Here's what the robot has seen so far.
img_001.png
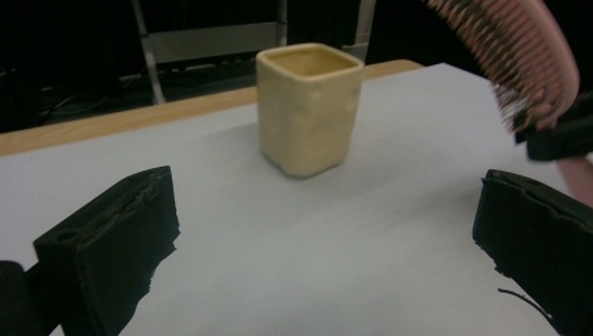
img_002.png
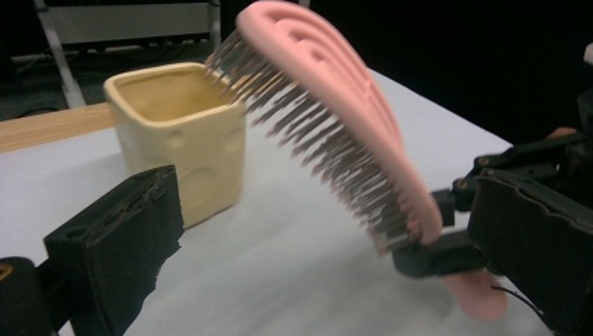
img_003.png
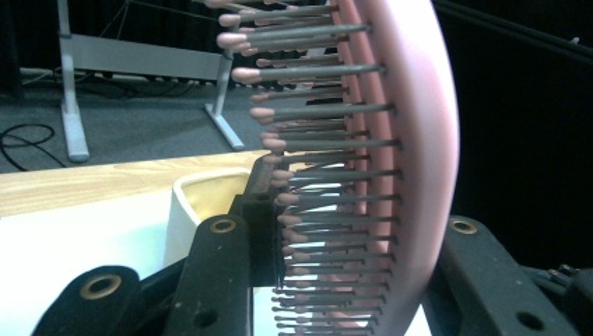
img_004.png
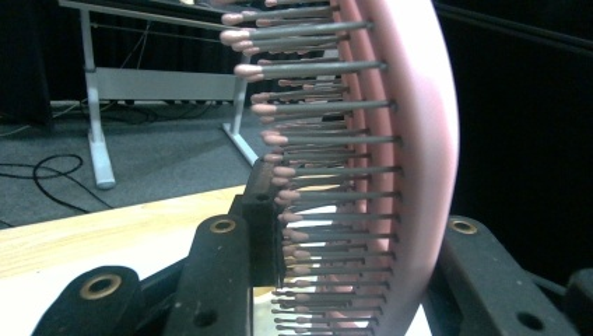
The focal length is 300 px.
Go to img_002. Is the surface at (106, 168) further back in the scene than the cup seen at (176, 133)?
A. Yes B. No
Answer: A
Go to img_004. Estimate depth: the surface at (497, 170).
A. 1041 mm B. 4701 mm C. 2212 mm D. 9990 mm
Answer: A
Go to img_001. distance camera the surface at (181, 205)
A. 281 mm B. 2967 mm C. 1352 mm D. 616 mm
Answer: A
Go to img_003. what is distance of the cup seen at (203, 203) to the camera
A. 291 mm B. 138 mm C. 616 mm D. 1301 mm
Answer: A
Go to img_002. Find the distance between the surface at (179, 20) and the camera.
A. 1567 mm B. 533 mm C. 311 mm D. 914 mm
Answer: A
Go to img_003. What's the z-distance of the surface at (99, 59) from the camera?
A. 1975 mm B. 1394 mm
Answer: B
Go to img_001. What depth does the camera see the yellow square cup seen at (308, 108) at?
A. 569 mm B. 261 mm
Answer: B
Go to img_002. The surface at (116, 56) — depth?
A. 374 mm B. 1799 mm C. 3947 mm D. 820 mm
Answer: B
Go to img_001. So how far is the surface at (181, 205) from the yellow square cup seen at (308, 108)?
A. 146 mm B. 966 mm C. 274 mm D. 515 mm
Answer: A
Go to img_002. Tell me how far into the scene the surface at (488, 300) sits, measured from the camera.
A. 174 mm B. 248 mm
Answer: A
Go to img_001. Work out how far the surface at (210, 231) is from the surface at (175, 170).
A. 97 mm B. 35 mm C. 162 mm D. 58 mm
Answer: A
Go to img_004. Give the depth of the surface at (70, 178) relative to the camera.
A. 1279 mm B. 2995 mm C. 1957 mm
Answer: A
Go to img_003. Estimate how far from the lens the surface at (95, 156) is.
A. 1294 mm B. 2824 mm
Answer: A
